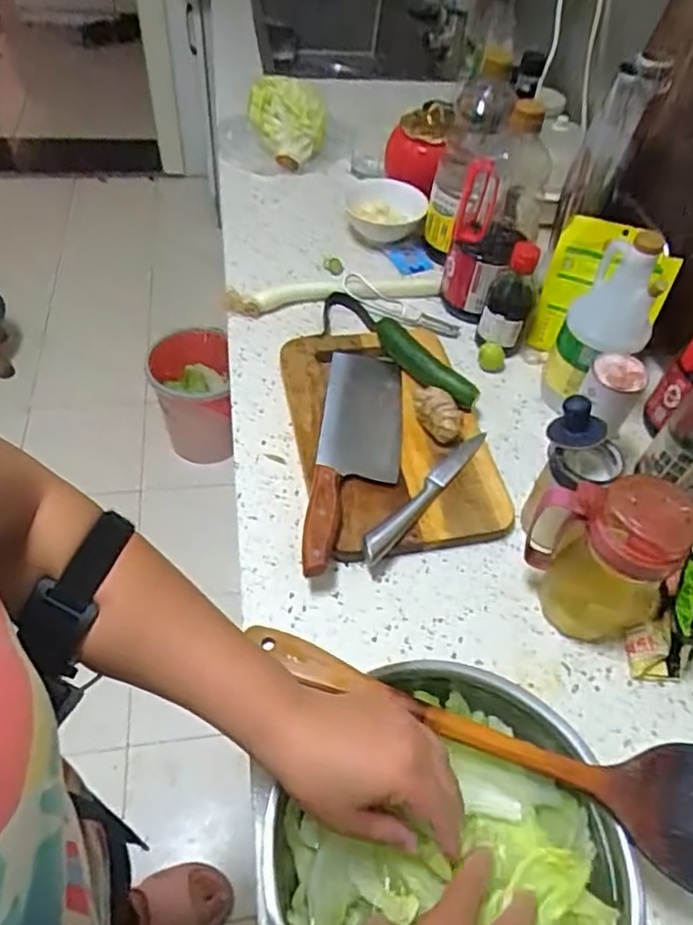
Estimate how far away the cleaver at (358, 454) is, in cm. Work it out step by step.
Opposite edges: (355, 351), (320, 575)
True size across the view ~ 23.6 cm
Apparent size = sqrt((355 - 320)**2 + (575 - 351)**2) = 227 px
Focal length ~ 630 px
Depth = focal length * true size / apparent size = 630 * 23.6 / 227 = 65.5 cm
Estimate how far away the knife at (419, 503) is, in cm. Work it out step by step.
Opposite edges: (485, 434), (364, 559)
True size across the view ~ 17.7 cm
Apparent size = sqrt((485 - 364)**2 + (559 - 434)**2) = 174 px
Depth = focal length * true size / apparent size = 630 * 17.7 / 174 = 64.1 cm
